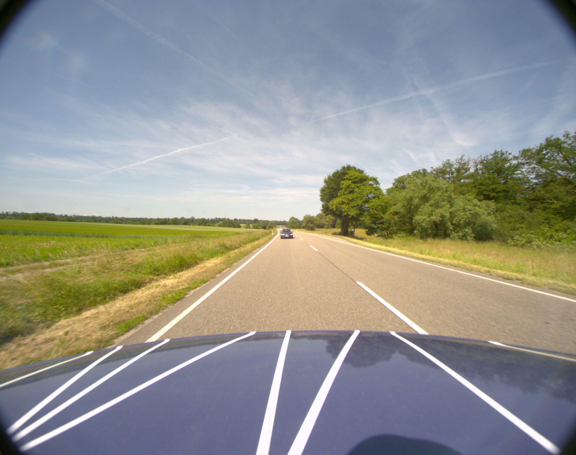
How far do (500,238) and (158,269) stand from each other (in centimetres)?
4539

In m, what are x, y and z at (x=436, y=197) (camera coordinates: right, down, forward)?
(23.38, -5.05, 32.03)

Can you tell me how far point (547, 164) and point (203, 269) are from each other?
56455mm

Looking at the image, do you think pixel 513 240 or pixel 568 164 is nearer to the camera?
pixel 513 240

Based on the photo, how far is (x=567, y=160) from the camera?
36.6 metres

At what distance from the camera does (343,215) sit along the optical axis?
3764cm

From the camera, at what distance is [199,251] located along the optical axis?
11.3 metres

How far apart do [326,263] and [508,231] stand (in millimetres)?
38566

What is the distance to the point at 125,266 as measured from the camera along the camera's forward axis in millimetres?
6628

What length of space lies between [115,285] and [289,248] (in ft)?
38.2

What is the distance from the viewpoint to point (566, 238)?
25.9 m

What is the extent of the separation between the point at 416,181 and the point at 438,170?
35654 mm

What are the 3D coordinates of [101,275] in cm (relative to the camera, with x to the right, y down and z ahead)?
(-585, 142, 628)

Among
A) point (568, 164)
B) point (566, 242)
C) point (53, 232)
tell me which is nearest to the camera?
point (53, 232)

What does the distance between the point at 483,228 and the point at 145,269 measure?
4440 centimetres

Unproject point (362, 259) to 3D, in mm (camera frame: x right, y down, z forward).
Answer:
(3689, 1498, 10207)

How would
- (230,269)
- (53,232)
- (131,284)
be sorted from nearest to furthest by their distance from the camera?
(131,284)
(230,269)
(53,232)

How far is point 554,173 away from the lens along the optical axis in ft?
126

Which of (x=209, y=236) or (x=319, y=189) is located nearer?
(x=209, y=236)

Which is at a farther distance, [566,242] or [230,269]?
[566,242]

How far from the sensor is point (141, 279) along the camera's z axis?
20.5 feet

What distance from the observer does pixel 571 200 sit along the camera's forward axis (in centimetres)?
3519

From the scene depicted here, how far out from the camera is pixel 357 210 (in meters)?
31.1
